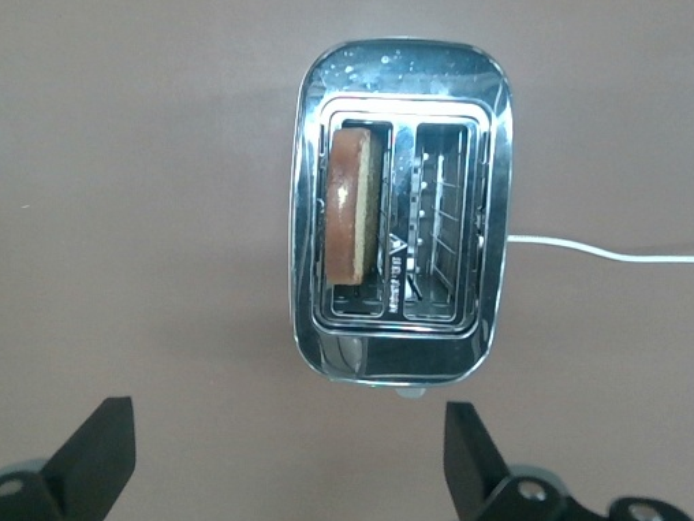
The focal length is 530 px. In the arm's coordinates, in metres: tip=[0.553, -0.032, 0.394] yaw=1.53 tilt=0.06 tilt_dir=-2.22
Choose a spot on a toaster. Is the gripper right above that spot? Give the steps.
Toaster: at (400, 212)
Going straight down, the gripper lands at: (326, 278)
Offset right in the picture ≈ 0.053 m
Offset up in the picture ≈ 0.047 m
Picture right, in the arm's axes = (cos(yaw), sin(yaw)) = (cos(1.53), sin(1.53)) = (0.041, 0.999)
Picture up, in the arm's axes = (-sin(yaw), cos(yaw)) = (-0.999, 0.041)
Move = offset right × picture right + offset up × picture up = 0.053 × (0.041, 0.999) + 0.047 × (-0.999, 0.041) = (-0.045, 0.055) m
New position = tip + move = (0.553, -0.032) + (-0.045, 0.055) = (0.508, 0.023) m
Distance to move = √((-0.045)² + 0.055²) = 0.071 m
Lined up (within 0.02 m)? 0.071 ≥ 0.02, so no
